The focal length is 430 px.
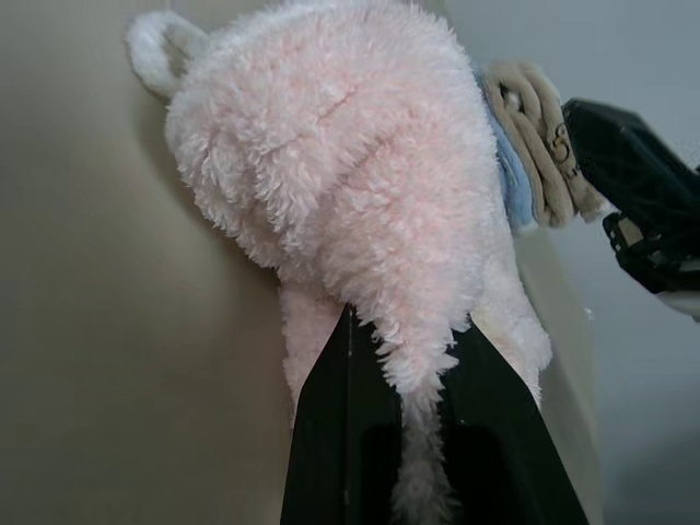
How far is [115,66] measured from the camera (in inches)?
4.02

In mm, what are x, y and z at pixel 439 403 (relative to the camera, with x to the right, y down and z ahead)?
(13, 21, 64)

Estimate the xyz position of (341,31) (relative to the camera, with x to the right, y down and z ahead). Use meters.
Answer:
(-0.002, -0.046, 0.084)

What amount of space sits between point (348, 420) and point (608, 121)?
0.15 m

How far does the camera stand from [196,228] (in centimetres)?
10.2

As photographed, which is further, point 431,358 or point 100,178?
point 100,178

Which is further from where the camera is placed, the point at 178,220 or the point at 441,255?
the point at 178,220

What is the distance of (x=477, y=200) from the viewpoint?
81mm

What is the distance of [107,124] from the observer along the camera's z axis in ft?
0.31

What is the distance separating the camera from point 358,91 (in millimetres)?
81

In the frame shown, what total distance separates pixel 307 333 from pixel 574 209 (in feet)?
1.08

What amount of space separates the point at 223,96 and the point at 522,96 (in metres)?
0.32

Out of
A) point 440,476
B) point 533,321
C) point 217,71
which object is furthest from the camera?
point 533,321

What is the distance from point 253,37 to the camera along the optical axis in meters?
0.09

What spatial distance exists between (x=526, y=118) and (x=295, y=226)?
12.61 inches

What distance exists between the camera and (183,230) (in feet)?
0.33

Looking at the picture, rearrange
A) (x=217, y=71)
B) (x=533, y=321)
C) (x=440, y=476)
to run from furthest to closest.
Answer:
(x=533, y=321)
(x=217, y=71)
(x=440, y=476)

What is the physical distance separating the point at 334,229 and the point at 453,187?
23 mm

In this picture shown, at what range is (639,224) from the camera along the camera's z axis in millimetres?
174

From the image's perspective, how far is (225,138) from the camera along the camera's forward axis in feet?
0.28

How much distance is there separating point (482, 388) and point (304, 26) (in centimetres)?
7.5

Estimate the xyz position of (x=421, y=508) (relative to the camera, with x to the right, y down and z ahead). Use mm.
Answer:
(11, 36, 64)

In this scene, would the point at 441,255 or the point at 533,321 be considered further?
the point at 533,321
